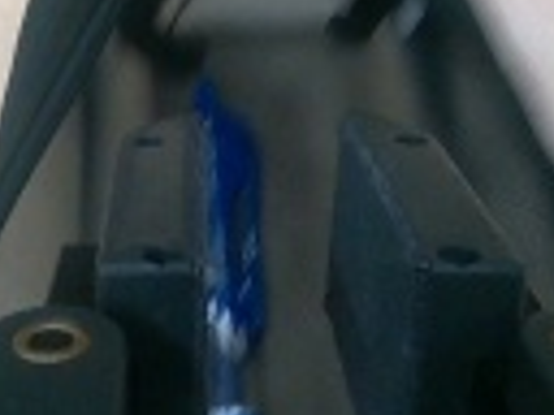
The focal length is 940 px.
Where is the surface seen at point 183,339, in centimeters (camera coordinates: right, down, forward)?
(-0.8, 1.1, 8.0)

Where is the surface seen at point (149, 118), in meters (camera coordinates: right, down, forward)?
(-0.030, -0.021, 0.216)

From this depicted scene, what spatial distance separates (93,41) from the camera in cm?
14.2

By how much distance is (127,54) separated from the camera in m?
0.215

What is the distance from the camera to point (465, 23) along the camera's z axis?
17.1 centimetres

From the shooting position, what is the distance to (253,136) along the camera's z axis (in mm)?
212

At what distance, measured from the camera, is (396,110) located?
8.39 inches

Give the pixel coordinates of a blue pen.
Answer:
(231, 287)

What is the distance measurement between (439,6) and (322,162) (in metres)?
0.050

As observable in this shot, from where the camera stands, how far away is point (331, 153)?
0.210m

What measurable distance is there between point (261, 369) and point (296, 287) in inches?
0.73

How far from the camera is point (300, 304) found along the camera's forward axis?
0.198m

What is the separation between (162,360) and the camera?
3.15 inches
